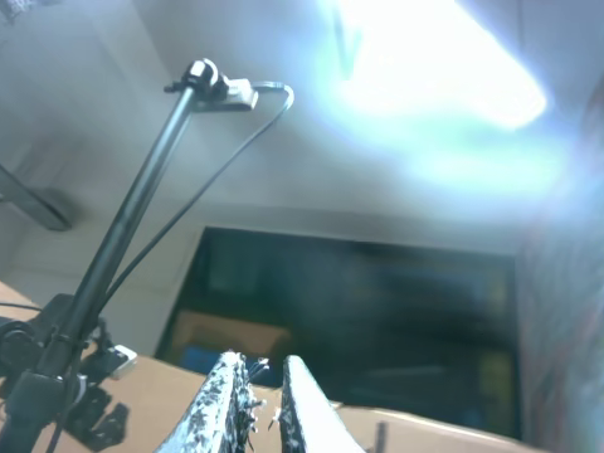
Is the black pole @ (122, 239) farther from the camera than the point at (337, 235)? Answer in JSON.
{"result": false}
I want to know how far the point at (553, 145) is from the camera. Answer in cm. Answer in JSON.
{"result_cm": 211.8}
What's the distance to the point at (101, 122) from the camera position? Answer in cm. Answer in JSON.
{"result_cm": 283.8}
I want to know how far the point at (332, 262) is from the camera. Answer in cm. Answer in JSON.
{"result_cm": 324.0}
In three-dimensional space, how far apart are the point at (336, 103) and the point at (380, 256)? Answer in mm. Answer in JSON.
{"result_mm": 1399}
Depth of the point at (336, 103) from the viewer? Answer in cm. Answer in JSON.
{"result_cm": 218.4}
